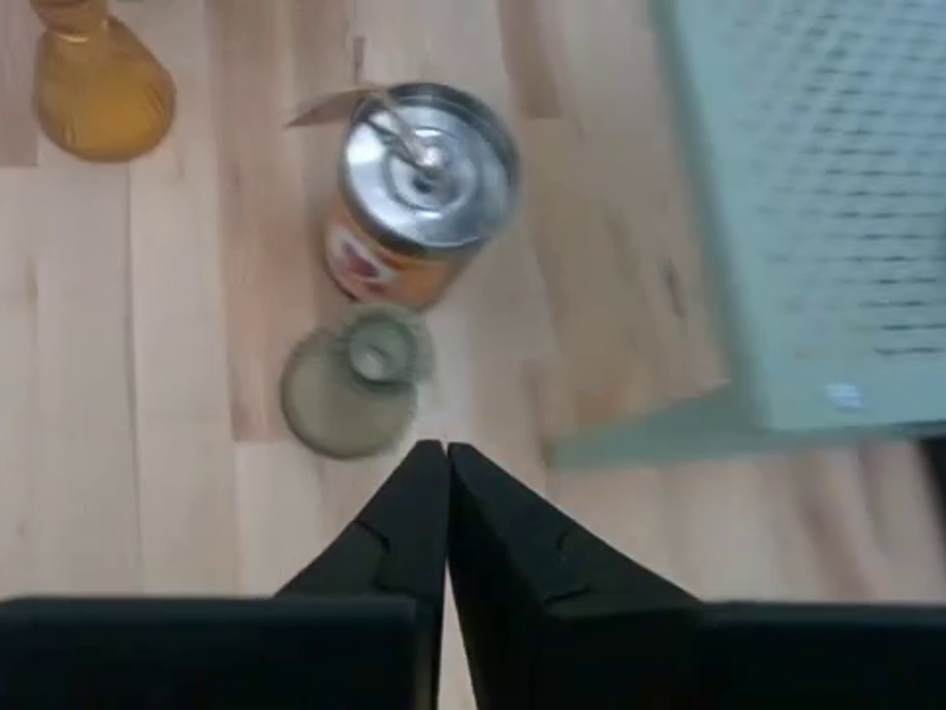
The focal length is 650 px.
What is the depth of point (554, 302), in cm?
35.4
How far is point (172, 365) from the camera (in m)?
0.306
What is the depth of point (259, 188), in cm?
33.6
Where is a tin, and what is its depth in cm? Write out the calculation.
Position in the image: (430, 158)
Edge pixels: (339, 180), (512, 213)
Size in the image = sqrt((512 - 339)^2 + (213 - 180)^2) = 176 px
Real size ≈ 7.0 cm
Depth = focal length * real size / size in the image = 650 * 7.0 / 176 = 25.9 cm
